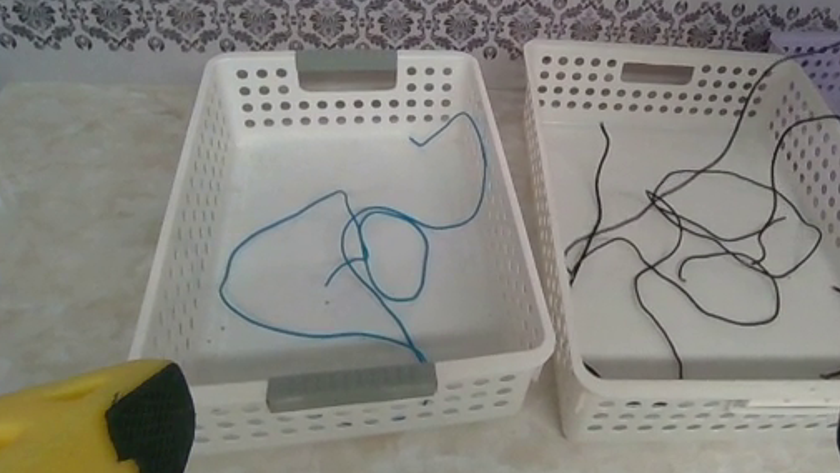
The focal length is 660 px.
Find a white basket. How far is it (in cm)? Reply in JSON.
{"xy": [275, 144], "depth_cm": 54.8}
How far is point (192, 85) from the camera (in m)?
0.605
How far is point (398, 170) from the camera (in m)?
0.542
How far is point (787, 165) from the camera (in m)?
0.589
